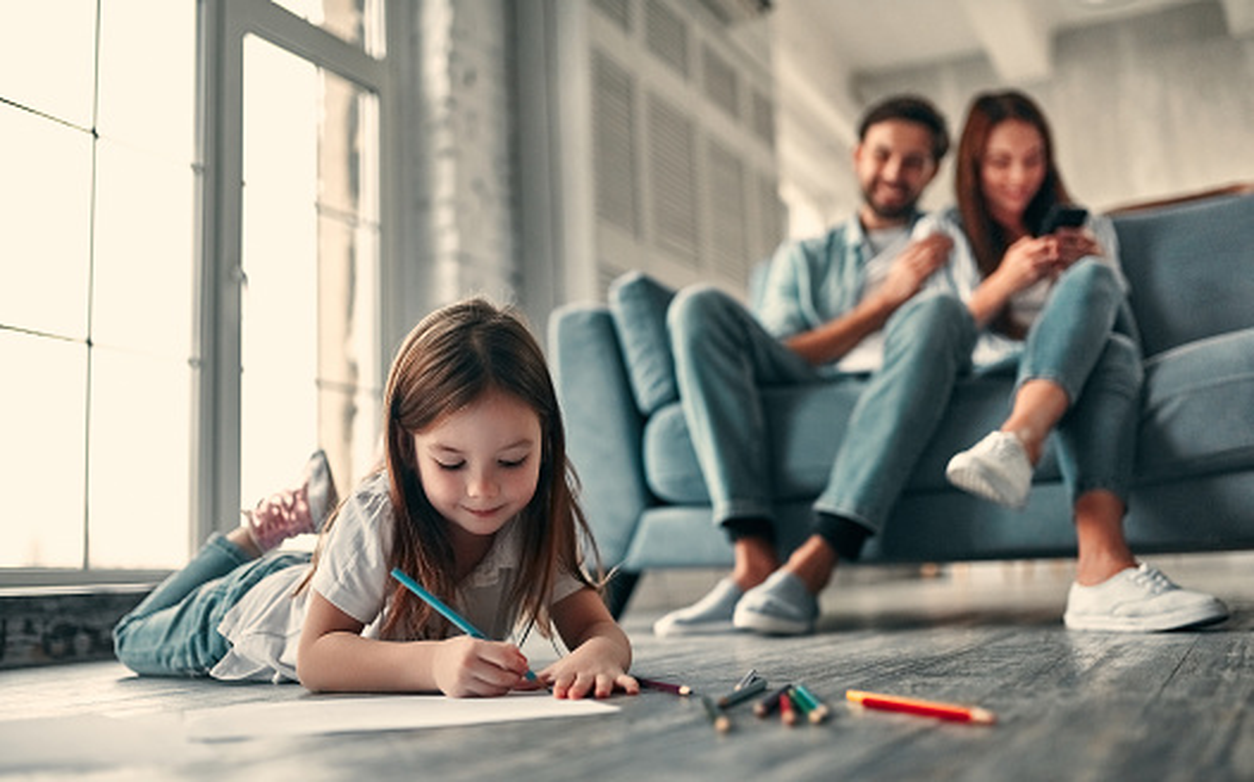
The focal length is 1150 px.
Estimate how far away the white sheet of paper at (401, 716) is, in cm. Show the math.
Opposite edges: (183, 727), (611, 703)
True span across the line of sight: about 33.3 cm
Apparent span = sqrt((611 - 183)^2 + (727 - 703)^2) = 429 px
Depth = focal length * true span / apparent span = 1150 * 33.3 / 429 = 89.3 cm
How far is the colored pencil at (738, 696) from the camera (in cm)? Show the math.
Opposite edges: (717, 706), (767, 682)
True span across the line of sight: about 4.3 cm
Apparent span = sqrt((767 - 717)^2 + (706 - 682)^2) = 55 px
Depth = focal length * true span / apparent span = 1150 * 4.3 / 55 = 89.9 cm
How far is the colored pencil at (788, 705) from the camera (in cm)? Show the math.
Opposite edges: (783, 691), (794, 725)
True span across the line of sight: about 2.5 cm
Apparent span = sqrt((794 - 783)^2 + (725 - 691)^2) = 36 px
Depth = focal length * true span / apparent span = 1150 * 2.5 / 36 = 79.9 cm
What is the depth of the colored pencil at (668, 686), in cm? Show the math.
Opposite edges: (636, 681), (694, 693)
True span across the line of sight: about 5.1 cm
Apparent span = sqrt((694 - 636)^2 + (693 - 681)^2) = 59 px
Depth = focal length * true span / apparent span = 1150 * 5.1 / 59 = 99.4 cm
